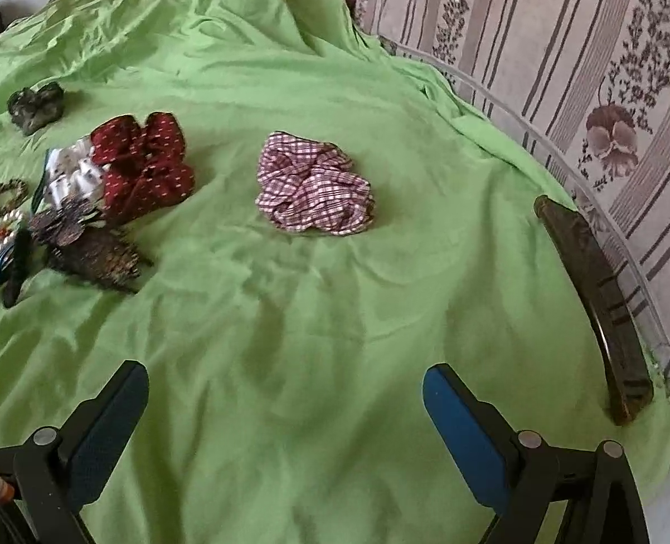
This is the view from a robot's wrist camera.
Depth comparison between the spot at [464, 301] and the spot at [126, 187]: which is farther?

spot at [126, 187]

Measure the spot at [467, 469] to the spot at [126, 187], straight line. Use mm.

254

hey which is further back, the spot at [363, 63] or the spot at [422, 230]

spot at [363, 63]

Estimate how far from the lens the spot at [14, 216] is. Use mm.

207

What distance separates the spot at [467, 469] from the camera (mm)?

79

Estimate the distance from the camera to the spot at [340, 392]. Use mm.

144

How far off is the spot at [14, 216] from the spot at [340, 392] (mm)?

318

